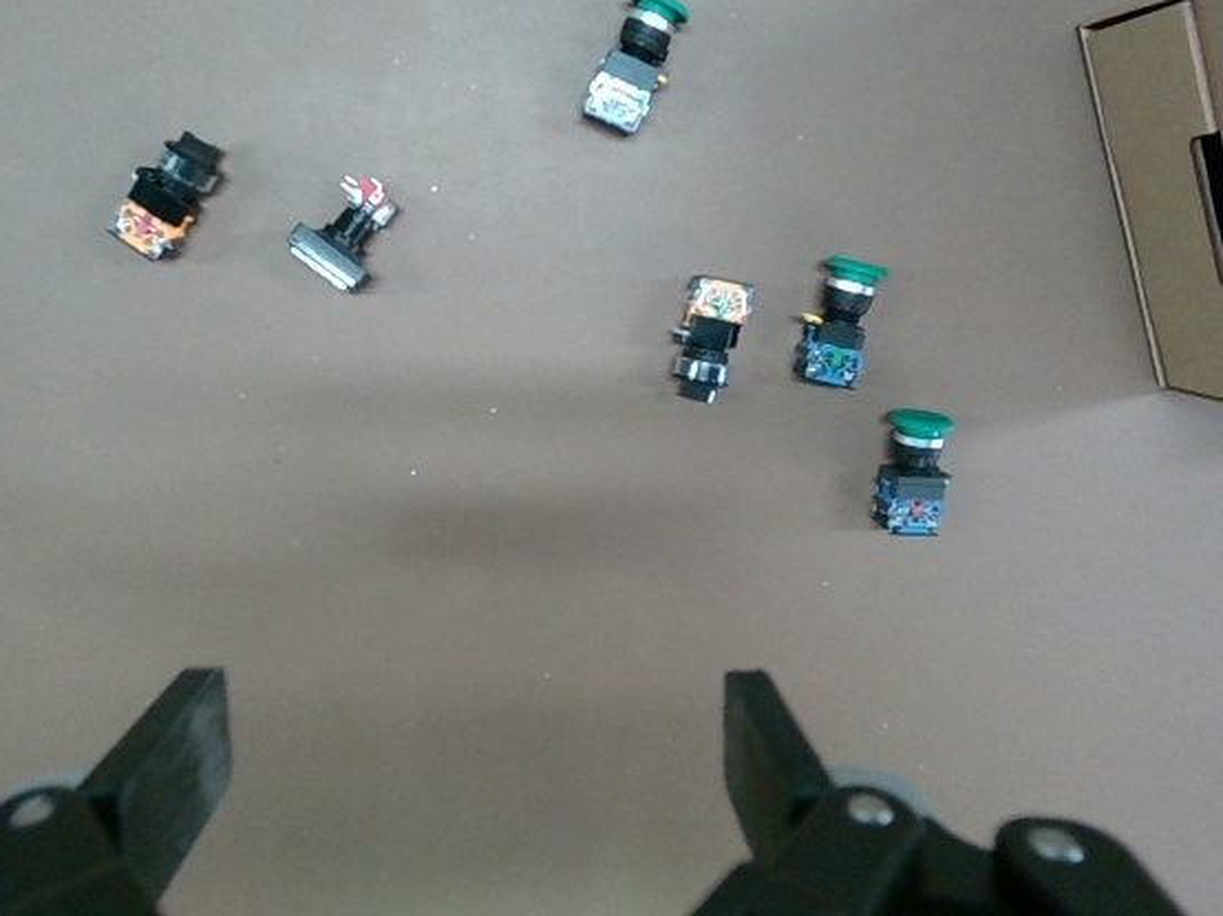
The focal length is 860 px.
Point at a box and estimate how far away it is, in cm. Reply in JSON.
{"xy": [1151, 56], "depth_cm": 47.5}
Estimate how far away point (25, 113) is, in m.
0.514
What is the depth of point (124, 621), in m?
0.570
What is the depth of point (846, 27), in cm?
51.4
